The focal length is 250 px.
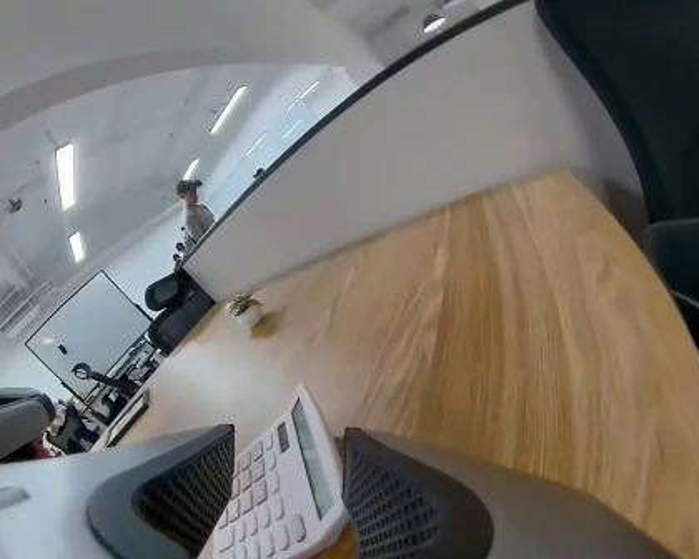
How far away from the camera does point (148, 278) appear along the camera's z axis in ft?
15.346

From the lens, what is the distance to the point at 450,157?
0.418m

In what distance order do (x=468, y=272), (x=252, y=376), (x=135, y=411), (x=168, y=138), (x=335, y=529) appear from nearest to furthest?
(x=335, y=529) → (x=468, y=272) → (x=252, y=376) → (x=135, y=411) → (x=168, y=138)

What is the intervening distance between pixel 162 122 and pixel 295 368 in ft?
17.671

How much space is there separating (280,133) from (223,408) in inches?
217.34

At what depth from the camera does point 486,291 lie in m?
0.245

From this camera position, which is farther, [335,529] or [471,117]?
[471,117]

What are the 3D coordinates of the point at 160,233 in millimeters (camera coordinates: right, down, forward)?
(-4585, -1283, 5102)

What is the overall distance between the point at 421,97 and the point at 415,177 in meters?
0.137

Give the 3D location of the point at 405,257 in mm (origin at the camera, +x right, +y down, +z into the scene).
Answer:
(86, -35, 396)

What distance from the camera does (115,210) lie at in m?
4.150

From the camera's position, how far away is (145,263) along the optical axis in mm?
4696

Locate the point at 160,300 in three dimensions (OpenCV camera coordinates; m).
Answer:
(-0.855, 0.077, 0.935)

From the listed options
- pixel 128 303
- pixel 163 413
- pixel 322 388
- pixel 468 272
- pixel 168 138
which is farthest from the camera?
pixel 168 138

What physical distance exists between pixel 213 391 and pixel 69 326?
2.907m

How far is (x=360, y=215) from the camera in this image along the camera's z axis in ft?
1.791

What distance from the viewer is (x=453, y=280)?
0.944 feet

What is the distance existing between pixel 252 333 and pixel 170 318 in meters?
0.806

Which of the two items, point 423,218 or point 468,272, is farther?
point 423,218

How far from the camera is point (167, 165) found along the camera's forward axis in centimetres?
461.3

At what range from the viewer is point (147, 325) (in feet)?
7.439

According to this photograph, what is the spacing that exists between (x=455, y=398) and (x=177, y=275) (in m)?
1.184
